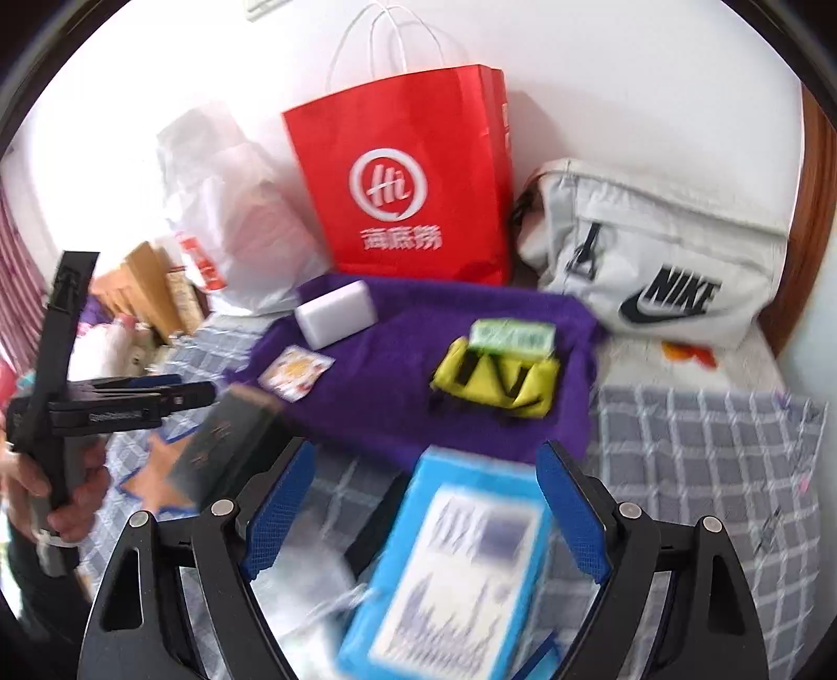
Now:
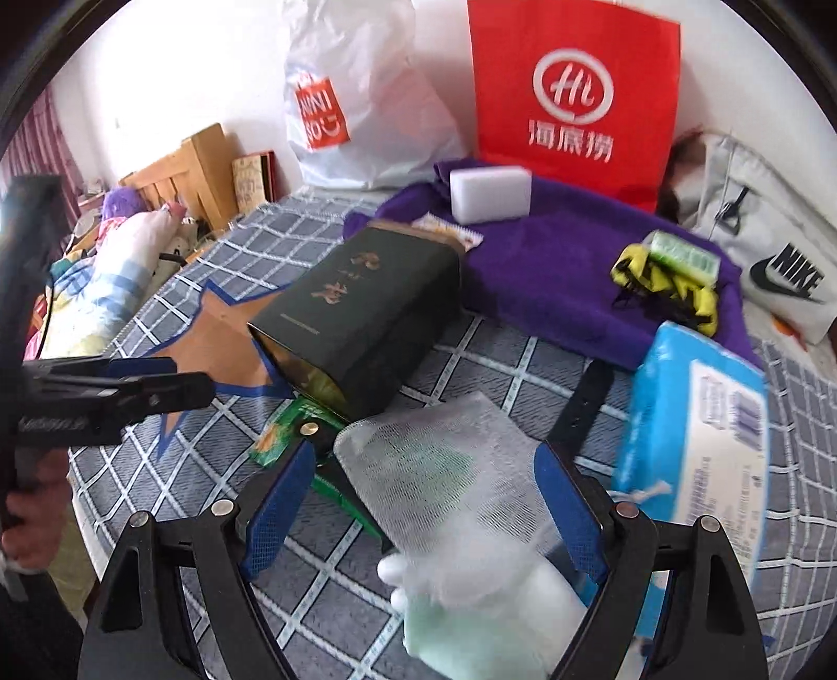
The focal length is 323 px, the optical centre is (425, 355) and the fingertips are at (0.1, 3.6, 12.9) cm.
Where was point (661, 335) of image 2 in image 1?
[419, 465]
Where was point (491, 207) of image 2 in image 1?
[338, 329]
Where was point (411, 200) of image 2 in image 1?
[274, 338]
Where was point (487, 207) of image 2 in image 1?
[334, 330]
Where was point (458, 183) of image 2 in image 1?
[305, 317]
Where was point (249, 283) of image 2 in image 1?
[175, 424]
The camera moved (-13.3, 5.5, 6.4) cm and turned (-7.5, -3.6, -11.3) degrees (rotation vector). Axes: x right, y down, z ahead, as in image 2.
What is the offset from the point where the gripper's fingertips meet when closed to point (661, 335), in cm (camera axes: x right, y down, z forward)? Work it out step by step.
Same point in image 1: (419, 465)
Lens distortion: too large to triangulate
Depth ≈ 14.4 cm
Right of the camera ≈ 13.1 cm
Down from the camera ≈ -1.2 cm
From the fingertips = (right, down, depth) - fingertips = (13.1, -1.2, 14.4) - (0.1, 3.6, 12.9) = (13.0, -4.8, 1.5) cm
Between the fingers? no
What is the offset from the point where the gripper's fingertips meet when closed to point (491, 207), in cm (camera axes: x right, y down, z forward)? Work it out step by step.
Same point in image 1: (338, 329)
Lens distortion: too large to triangulate
Depth ≈ 29.3 cm
Right of the camera ≈ 6.6 cm
Down from the camera ≈ -14.7 cm
From the fingertips = (right, down, depth) - fingertips = (6.6, -14.7, 29.3) - (0.1, 3.6, 12.9) = (6.5, -18.3, 16.4) cm
Between the fingers? no
